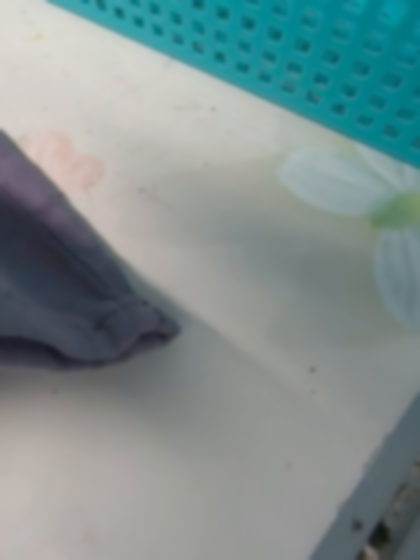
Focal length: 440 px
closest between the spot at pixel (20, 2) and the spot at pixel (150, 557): the spot at pixel (150, 557)
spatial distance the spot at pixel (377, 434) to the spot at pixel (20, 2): 10.3 inches
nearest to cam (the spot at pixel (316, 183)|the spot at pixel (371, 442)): the spot at pixel (371, 442)
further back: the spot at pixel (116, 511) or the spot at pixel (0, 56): the spot at pixel (0, 56)
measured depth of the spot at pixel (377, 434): 6.6 inches
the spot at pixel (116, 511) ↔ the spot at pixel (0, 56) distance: 8.2 inches
